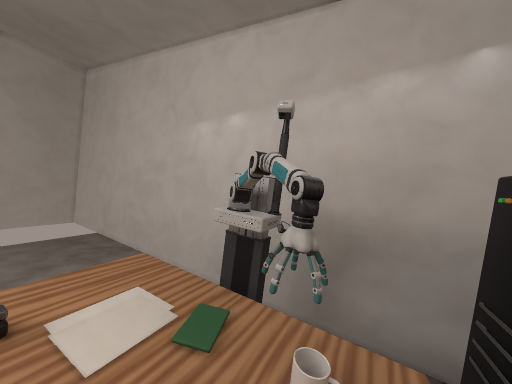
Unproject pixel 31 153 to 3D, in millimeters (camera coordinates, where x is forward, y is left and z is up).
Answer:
(3431, 3796, 651)

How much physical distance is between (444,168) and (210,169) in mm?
2195

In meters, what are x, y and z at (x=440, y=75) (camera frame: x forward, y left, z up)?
(1.514, -1.376, 0.869)

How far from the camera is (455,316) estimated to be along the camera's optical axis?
57.34 inches

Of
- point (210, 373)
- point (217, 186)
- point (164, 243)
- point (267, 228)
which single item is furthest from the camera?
point (164, 243)

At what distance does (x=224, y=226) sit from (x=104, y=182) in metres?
2.66

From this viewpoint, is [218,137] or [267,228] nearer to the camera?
[267,228]

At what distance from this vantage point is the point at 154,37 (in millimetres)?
2692

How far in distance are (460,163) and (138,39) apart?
12.601 feet

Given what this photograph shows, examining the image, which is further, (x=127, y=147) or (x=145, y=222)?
(x=127, y=147)

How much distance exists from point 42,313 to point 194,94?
8.464 ft

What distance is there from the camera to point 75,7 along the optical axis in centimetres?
233.8

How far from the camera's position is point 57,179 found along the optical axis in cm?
376.8

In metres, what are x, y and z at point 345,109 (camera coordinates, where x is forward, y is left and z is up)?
(1.809, -0.798, 0.735)

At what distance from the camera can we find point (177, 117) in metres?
2.77

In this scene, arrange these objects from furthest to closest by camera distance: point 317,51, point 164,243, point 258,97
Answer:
point 164,243 > point 258,97 > point 317,51

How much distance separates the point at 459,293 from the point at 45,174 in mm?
5733

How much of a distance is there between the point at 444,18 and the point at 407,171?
1.15 metres

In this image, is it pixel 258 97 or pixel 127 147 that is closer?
pixel 258 97

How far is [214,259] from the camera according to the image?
2.45m

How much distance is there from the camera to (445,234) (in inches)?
58.57

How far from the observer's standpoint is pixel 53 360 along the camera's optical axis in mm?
524

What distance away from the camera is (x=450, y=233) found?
1475 millimetres
